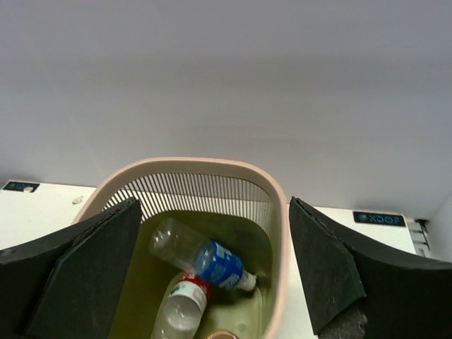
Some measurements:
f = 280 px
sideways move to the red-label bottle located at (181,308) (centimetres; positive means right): -6.5
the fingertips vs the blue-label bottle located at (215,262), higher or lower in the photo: higher
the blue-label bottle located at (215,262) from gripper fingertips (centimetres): 32.5
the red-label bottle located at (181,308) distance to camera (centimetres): 43.6
